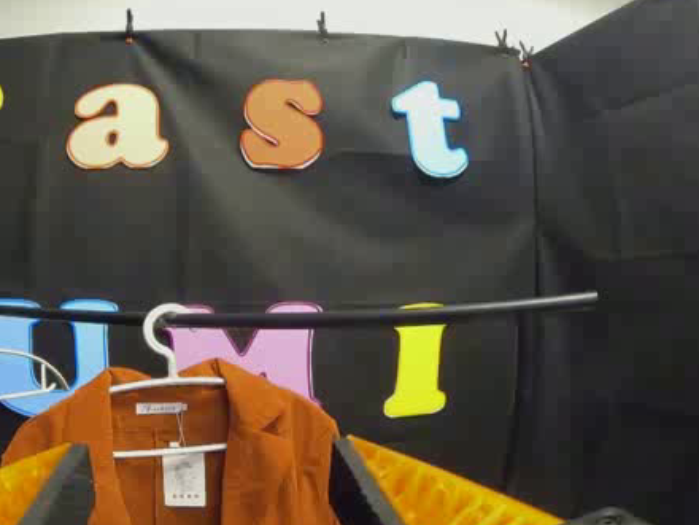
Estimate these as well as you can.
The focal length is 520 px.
<question>farther from camera: the surface at column 145, row 24 or the black rail at column 331, row 317?
A. the surface at column 145, row 24
B. the black rail at column 331, row 317</question>
<answer>A</answer>
<question>Depth reading at the surface at column 248, row 341?
A. 40 inches
B. 71 inches</question>
<answer>A</answer>
<question>quick check: the surface at column 173, row 492 or the surface at column 258, row 116 closer to cam?
A. the surface at column 258, row 116
B. the surface at column 173, row 492</question>
<answer>B</answer>
<question>Check: the surface at column 334, row 75 nearer than 33 inches to camera?
A. No
B. Yes</question>
<answer>A</answer>
<question>How much distance separates the camera from the surface at column 215, row 61?
A. 42 inches
B. 22 inches</question>
<answer>A</answer>
<question>What's the camera depth reading for the surface at column 347, row 43?
A. 47 inches
B. 76 inches
C. 29 inches</question>
<answer>A</answer>
